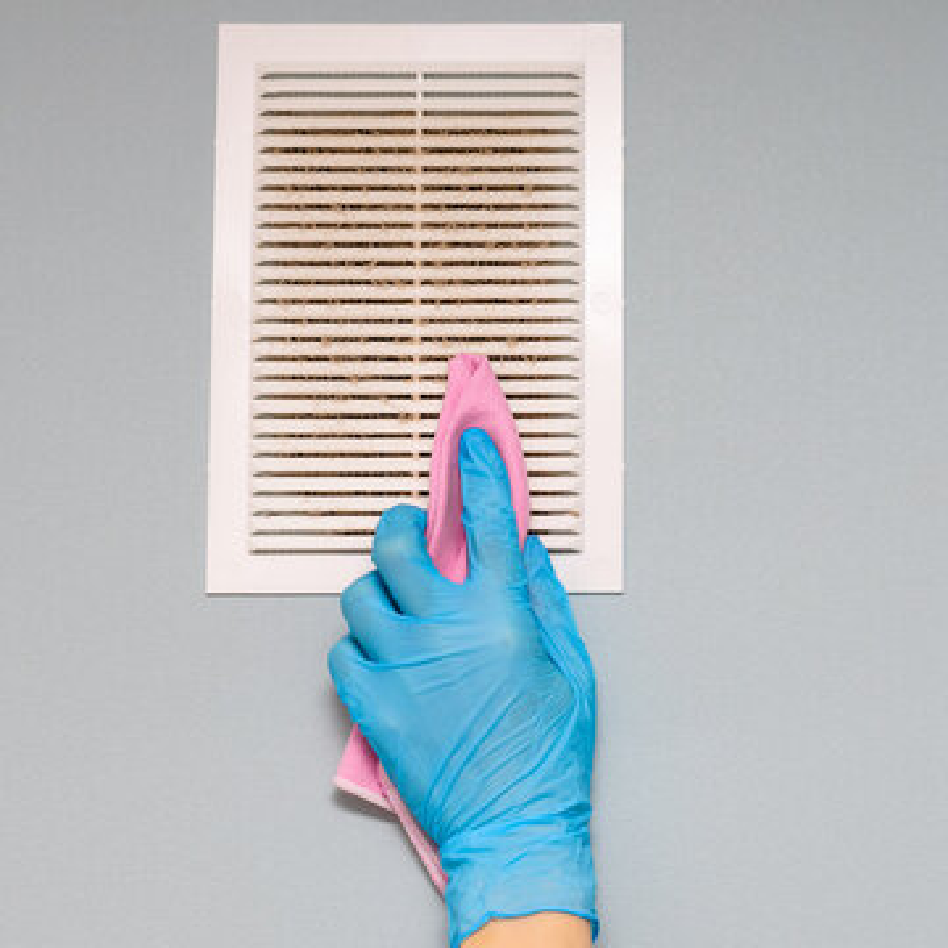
Looking through the camera, the white vent frame is about 80.0 cm away.
Measured from the camera, the pink cleaning cloth is 77.6 cm away.
The distance from the camera to the white vent cover is 80.3 cm.
The vector from the white vent cover @ (409, 283) to the white vent frame @ (240, 272) has a length of 7.0 cm.
Seen from the camera, point (551, 330) lies at a depth of 79.9 cm.
